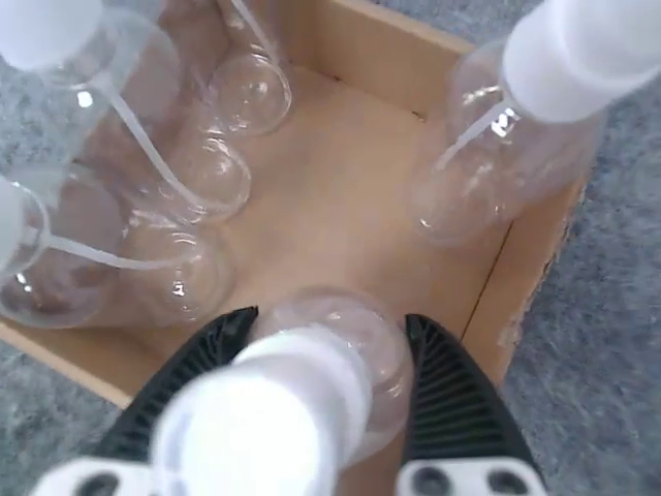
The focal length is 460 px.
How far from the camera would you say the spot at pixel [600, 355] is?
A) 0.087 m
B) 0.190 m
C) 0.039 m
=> B
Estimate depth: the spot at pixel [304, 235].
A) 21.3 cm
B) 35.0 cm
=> A
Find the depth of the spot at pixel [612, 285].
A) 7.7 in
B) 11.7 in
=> A
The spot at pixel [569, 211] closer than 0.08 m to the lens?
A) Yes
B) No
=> B
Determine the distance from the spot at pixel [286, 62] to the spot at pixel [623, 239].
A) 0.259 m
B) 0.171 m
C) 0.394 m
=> B
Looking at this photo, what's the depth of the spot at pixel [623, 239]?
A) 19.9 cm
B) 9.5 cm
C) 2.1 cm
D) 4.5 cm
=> A
